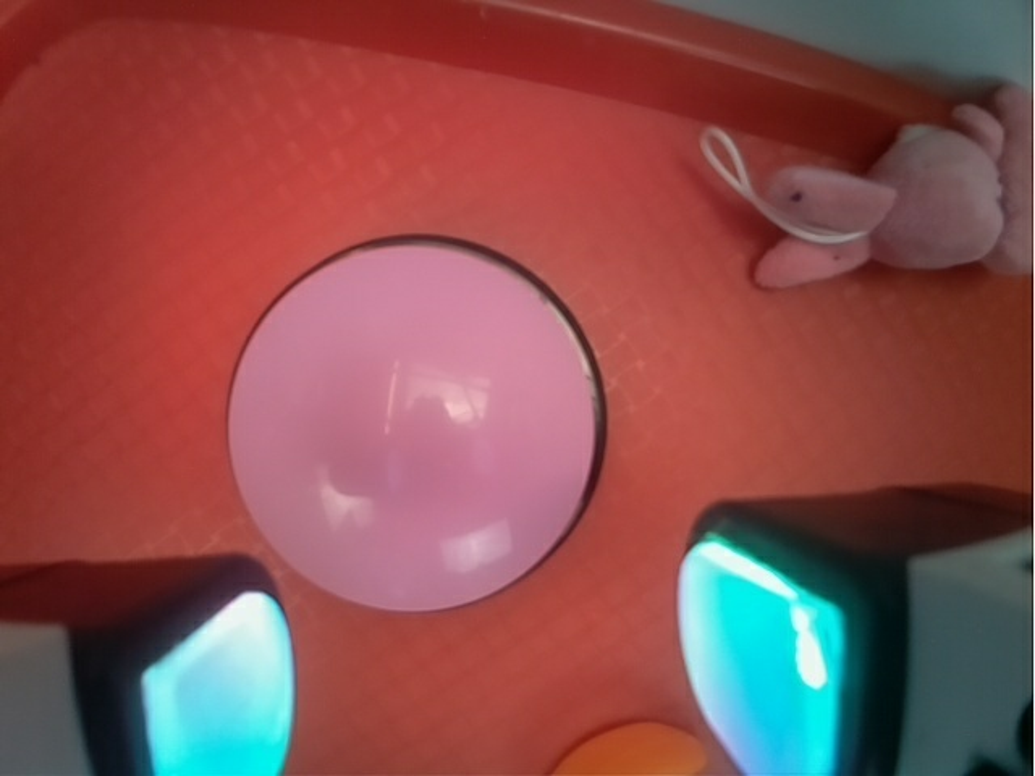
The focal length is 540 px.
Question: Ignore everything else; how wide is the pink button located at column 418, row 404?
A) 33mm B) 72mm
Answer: B

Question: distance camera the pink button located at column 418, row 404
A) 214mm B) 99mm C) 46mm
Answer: B

